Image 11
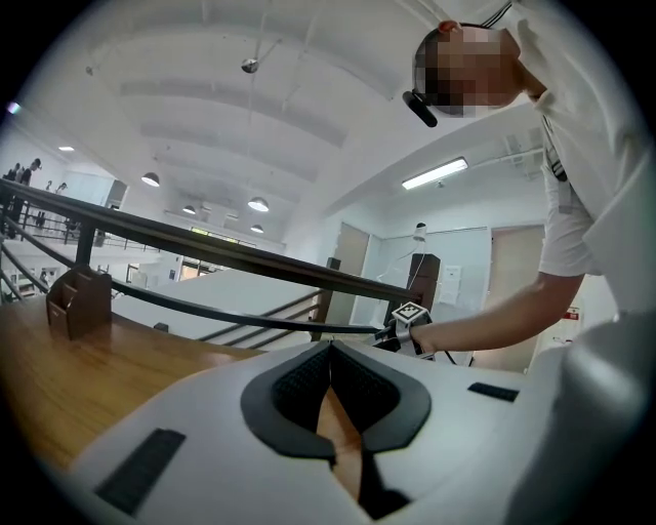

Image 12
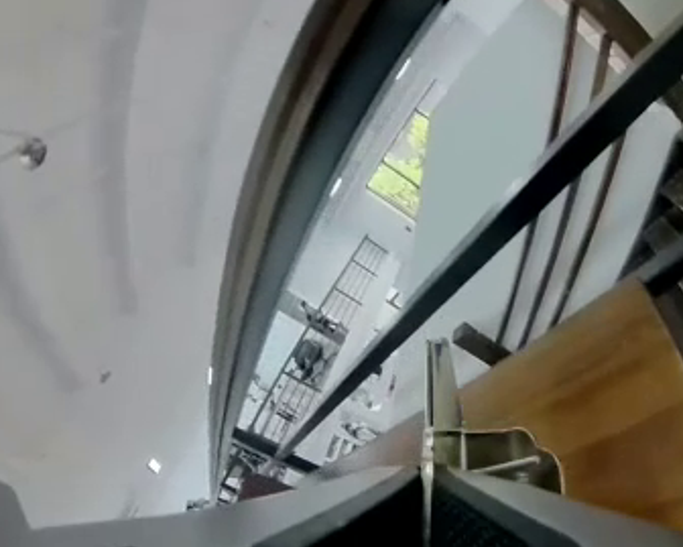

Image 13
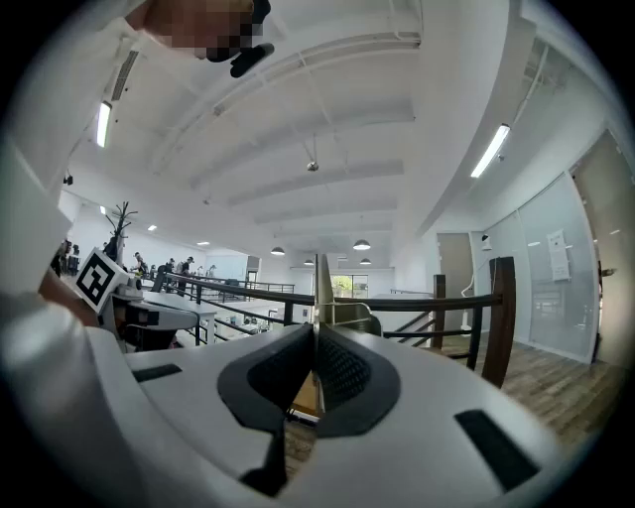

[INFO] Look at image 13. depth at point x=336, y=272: 7.38 m
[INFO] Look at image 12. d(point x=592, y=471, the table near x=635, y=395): 0.05 m
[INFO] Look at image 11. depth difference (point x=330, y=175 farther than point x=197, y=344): 2.65 m
